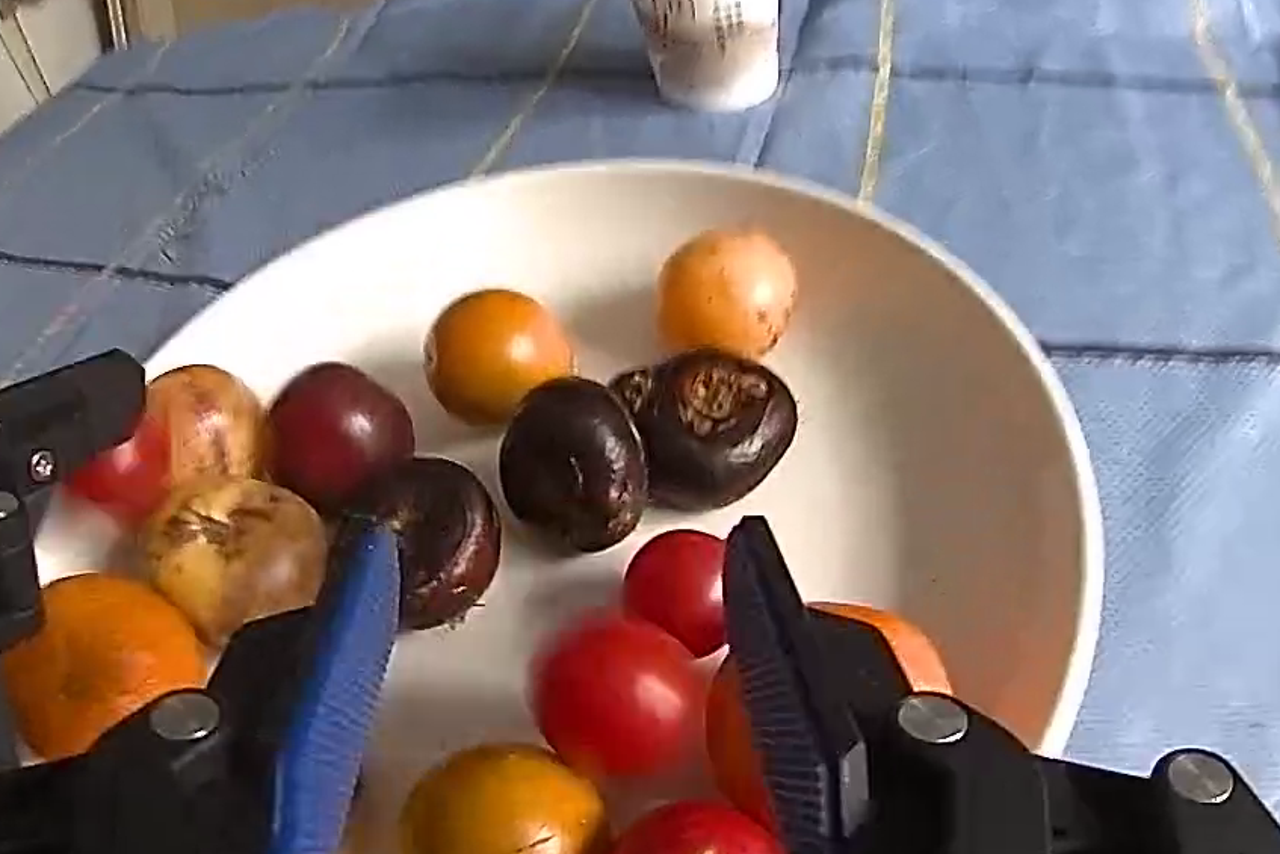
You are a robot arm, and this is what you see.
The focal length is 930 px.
the on-screen vertical direction for getting the white oval plate at pixel (931, 487) to the tan round fruit at pixel (494, 827) is down
Left/right direction to push the dark purple fruit at pixel (570, 452) to the white oval plate at pixel (931, 487): right.
The way the tan round fruit at pixel (494, 827) must go, vertically in the frame, to land at the dark purple fruit at pixel (570, 452) is up.
For the tan round fruit at pixel (494, 827) to get to the white oval plate at pixel (931, 487), it must be dragged across the image to the right.
Camera depth of the white oval plate at pixel (931, 487) relative to the tan round fruit at pixel (494, 827): farther.
the dark purple fruit at pixel (570, 452) is the destination; in depth from the camera, the tan round fruit at pixel (494, 827) goes farther
